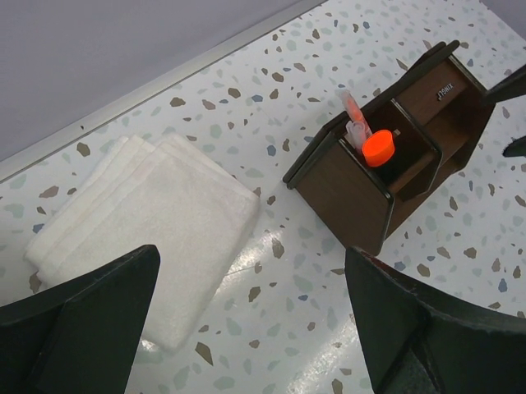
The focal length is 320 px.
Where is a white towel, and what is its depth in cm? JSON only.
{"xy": [179, 204], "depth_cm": 34.5}
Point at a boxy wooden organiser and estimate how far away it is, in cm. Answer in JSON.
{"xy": [436, 108], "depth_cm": 32.2}
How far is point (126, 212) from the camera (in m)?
0.332
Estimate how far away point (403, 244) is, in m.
0.410
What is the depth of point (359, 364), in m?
0.353
